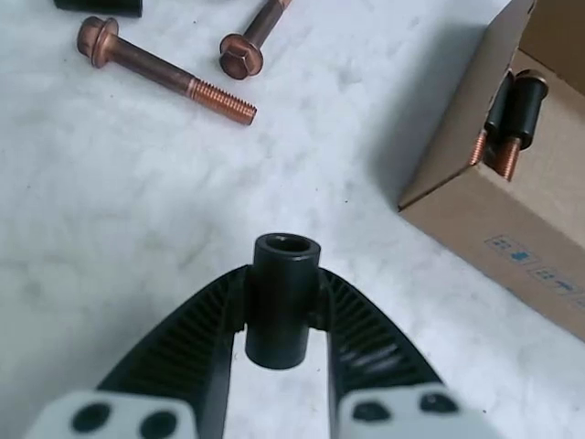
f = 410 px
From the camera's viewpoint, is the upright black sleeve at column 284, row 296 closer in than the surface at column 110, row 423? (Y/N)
N

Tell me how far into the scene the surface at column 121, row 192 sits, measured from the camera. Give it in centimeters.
~15.5 centimeters

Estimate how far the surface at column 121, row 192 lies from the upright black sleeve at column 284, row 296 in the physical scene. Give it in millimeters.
~81 millimeters

